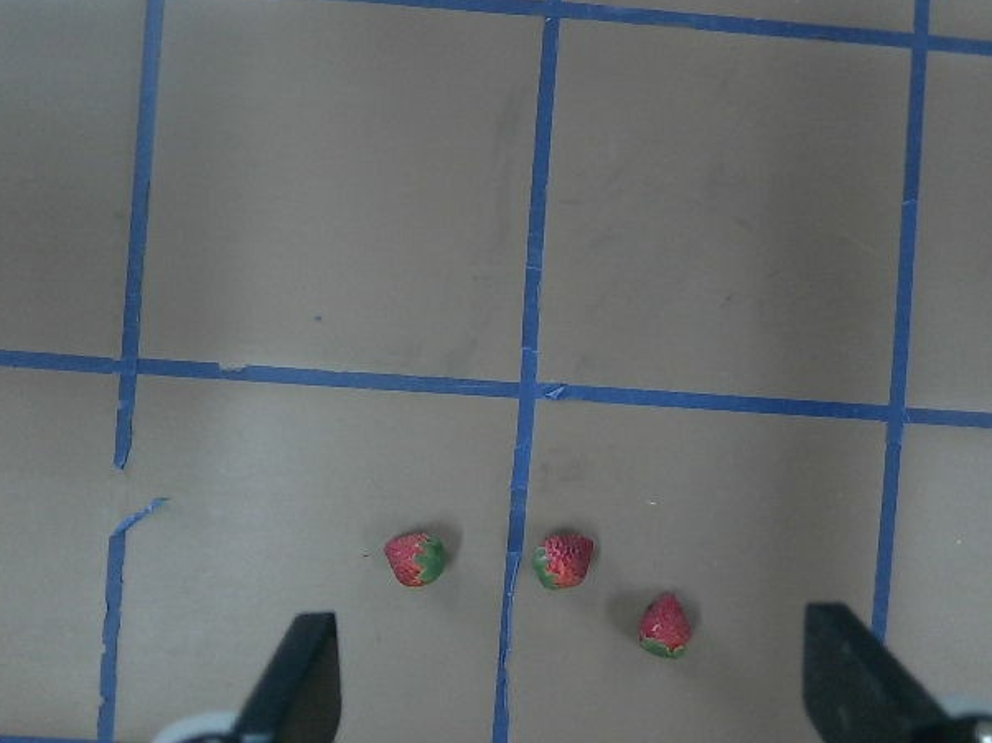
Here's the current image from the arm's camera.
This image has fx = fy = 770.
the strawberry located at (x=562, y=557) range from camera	451 millimetres
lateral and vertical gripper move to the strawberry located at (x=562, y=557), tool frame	right: 17 millimetres and down: 94 millimetres
